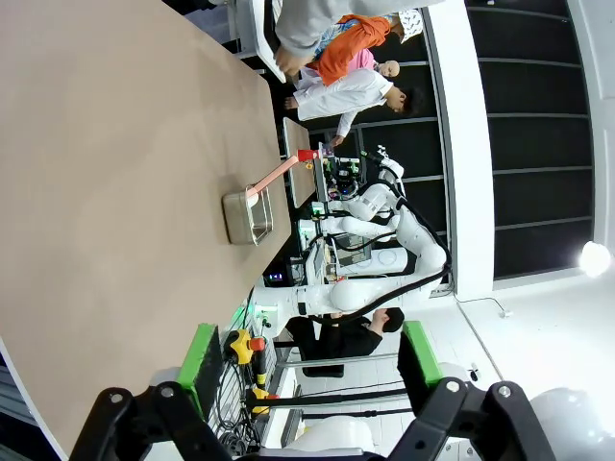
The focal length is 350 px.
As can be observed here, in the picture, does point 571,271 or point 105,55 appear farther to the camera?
point 571,271

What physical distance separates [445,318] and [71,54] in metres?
4.795

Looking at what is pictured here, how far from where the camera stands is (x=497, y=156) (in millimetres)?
4366

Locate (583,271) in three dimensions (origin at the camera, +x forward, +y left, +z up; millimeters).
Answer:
(4593, -4705, -603)

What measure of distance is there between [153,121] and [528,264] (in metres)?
5.722

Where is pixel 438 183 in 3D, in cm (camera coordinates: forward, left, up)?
(476.2, -190.1, 74.9)

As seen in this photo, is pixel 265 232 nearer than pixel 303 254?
Yes

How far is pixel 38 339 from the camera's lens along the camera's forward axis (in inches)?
8.72

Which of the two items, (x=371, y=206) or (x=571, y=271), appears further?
(x=571, y=271)

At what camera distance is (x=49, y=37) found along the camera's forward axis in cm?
23.7

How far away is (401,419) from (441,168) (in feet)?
11.128

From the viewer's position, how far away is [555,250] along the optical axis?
15.269 feet

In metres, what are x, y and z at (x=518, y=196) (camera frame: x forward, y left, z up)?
(4.489, -3.124, 0.583)

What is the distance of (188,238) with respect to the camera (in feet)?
1.739

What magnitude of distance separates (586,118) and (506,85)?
5.368 ft

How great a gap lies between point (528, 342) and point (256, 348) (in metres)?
3.971

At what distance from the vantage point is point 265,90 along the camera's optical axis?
1.180 metres

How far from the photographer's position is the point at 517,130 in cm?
423.3

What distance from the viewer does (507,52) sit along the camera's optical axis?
3.936 metres

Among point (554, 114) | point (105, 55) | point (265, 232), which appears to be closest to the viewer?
point (105, 55)

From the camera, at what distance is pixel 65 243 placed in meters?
0.272

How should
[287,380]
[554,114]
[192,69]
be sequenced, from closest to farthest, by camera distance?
[192,69], [287,380], [554,114]

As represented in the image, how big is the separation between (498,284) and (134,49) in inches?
218.51
